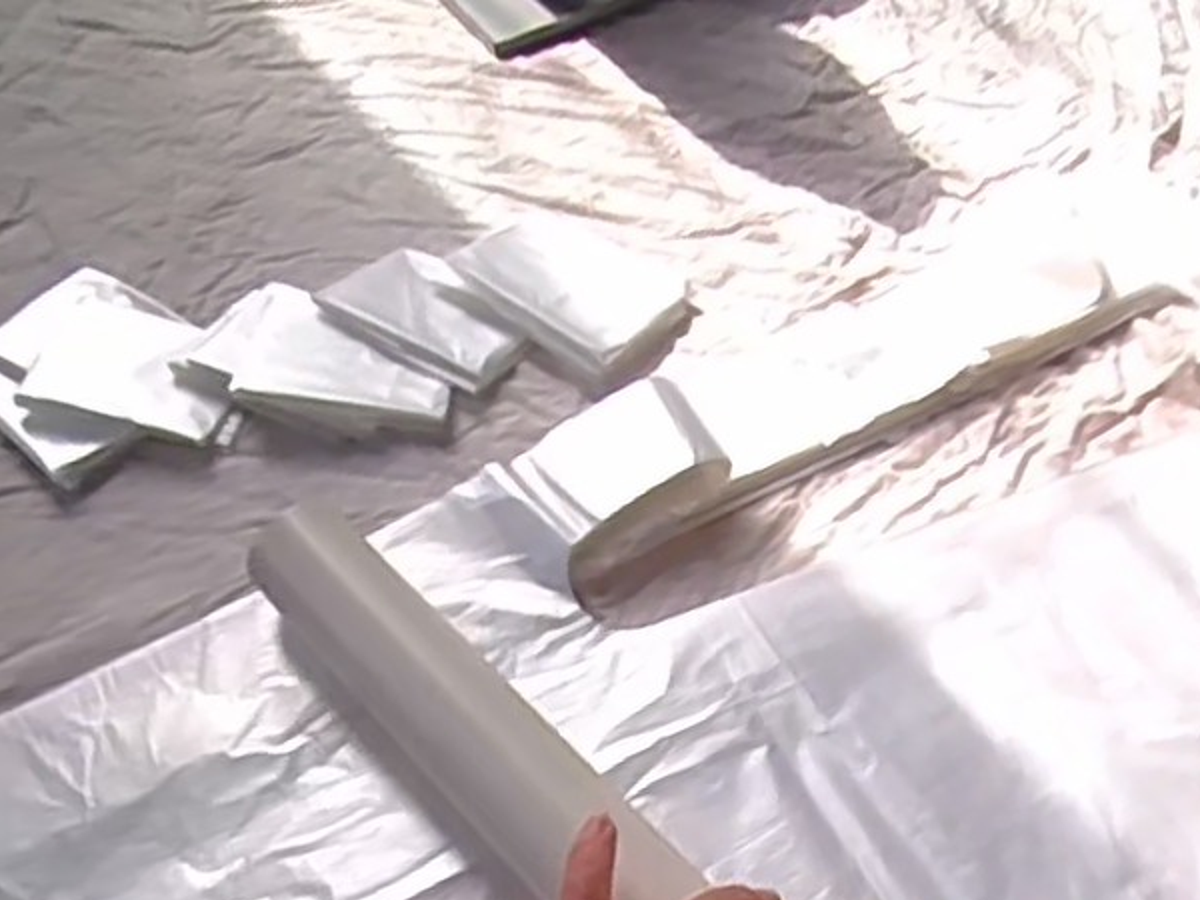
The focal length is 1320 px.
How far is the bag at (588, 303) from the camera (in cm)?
57.1
